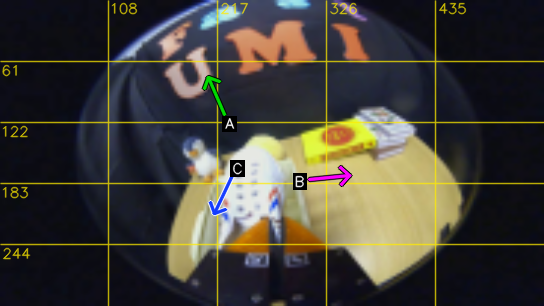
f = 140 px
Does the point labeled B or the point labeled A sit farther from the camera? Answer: The point labeled A.
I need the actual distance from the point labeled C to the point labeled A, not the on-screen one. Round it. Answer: 67 cm.
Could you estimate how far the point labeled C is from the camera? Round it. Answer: 25 cm.
